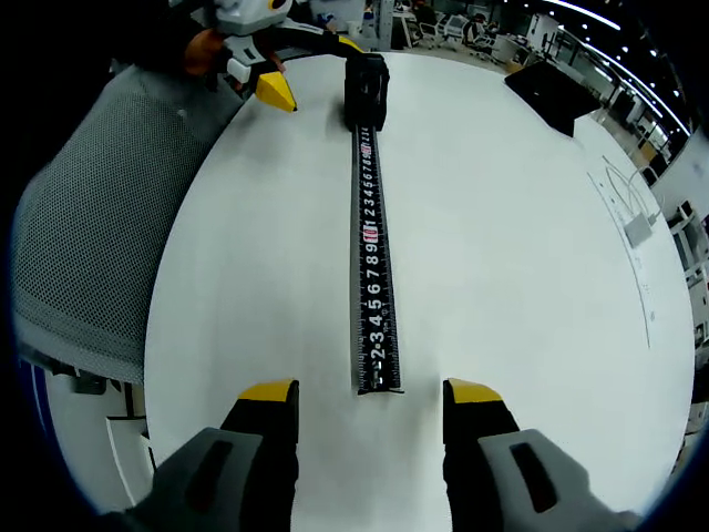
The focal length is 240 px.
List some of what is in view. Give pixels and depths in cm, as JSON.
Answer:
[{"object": "blade", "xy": [370, 266], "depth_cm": 14.8}, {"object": "case", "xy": [366, 95], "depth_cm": 18.7}]

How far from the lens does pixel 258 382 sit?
0.430ft

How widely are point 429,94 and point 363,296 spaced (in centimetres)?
33.9

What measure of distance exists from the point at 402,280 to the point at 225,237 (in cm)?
15.0

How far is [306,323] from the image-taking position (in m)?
0.148

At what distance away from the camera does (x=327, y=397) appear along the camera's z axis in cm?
12.9

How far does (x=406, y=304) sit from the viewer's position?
15.3 centimetres

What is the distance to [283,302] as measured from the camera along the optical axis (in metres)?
0.153

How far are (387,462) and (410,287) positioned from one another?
0.120m

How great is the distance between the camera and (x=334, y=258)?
0.545 ft

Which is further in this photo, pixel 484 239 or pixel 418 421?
pixel 484 239

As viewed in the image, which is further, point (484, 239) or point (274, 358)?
point (484, 239)

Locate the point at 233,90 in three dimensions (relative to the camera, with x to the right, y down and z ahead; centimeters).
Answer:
(-22.6, -31.3, 26.5)

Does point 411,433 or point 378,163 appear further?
point 378,163

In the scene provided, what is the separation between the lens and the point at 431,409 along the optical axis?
125 mm

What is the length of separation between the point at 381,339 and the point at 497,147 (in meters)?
0.267

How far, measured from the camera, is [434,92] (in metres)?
0.286

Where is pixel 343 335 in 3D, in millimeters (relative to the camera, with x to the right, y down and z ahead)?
(-13, 40, 145)
